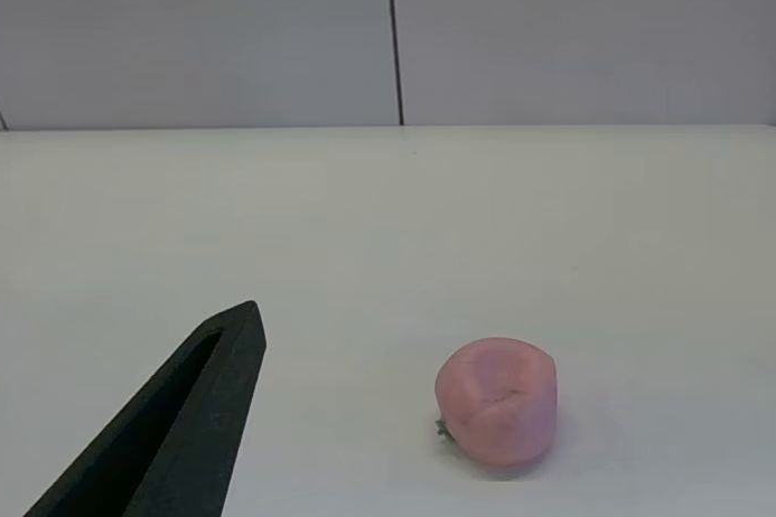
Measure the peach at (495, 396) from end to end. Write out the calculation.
True size ≈ 6.3 cm
Edges: (495, 338), (495, 466)
Size in pixels = 466 - 338 = 128 px
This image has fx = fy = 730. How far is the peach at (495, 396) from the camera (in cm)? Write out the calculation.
Distance = focal length * true size / size in pixels = 730 * 6.3 / 128 = 35.9 cm
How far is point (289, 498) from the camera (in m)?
0.359
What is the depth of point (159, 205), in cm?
60.8
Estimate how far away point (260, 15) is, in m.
0.654
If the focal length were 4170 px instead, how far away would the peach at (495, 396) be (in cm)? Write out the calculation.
Distance = focal length * true size / size in pixels = 4170 * 6.3 / 128 = 205.2 cm
